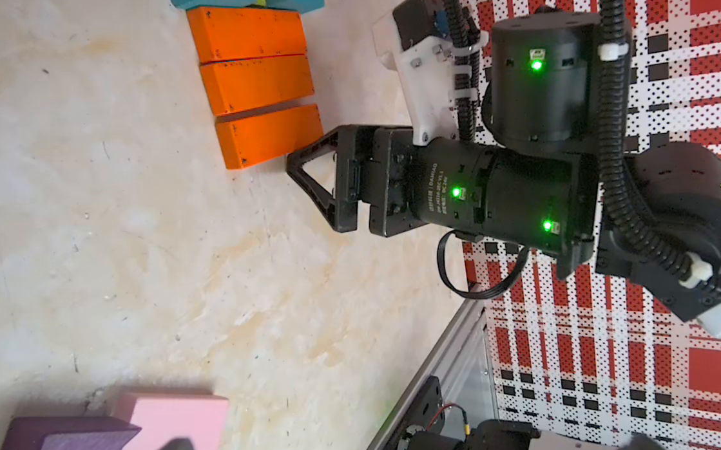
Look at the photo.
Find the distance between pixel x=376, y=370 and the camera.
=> 44.0 centimetres
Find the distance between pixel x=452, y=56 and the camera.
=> 26.5 centimetres
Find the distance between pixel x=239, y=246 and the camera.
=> 30.0 centimetres
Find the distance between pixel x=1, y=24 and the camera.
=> 19.9 centimetres
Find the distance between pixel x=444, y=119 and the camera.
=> 27.5 centimetres
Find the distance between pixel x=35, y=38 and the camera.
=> 20.8 centimetres
